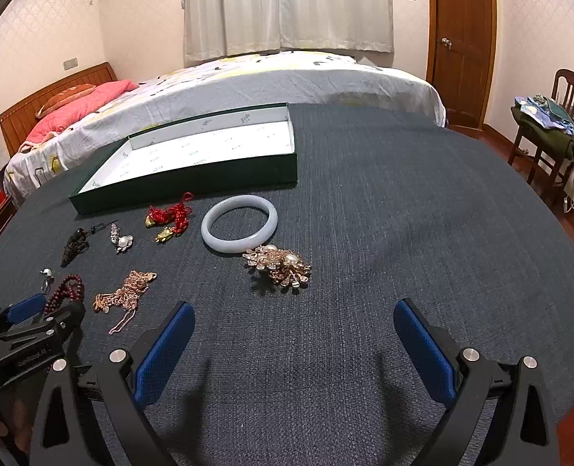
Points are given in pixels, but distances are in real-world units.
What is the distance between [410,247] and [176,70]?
2258 mm

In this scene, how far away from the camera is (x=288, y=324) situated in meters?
0.147

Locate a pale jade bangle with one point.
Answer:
(227,244)

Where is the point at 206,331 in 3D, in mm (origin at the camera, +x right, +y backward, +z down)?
(-53, -146, 64)

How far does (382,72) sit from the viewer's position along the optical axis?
535 mm

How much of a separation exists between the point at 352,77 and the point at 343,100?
66 millimetres

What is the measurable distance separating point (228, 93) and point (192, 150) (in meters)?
0.303

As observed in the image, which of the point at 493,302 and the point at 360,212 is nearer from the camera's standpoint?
the point at 493,302

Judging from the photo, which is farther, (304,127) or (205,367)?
(304,127)

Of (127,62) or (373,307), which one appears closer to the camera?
(373,307)

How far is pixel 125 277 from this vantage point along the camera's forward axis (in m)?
0.182

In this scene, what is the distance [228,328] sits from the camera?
14.8 centimetres

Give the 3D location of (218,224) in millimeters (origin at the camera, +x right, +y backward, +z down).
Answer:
(-64, -221, -8)

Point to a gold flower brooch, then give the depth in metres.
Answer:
(278, 265), 0.166 metres

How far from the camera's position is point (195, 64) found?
1539mm

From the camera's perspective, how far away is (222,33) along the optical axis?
137.6 cm

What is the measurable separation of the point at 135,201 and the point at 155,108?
48.5 centimetres

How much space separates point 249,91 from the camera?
0.543 m

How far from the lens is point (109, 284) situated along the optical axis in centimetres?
17.7
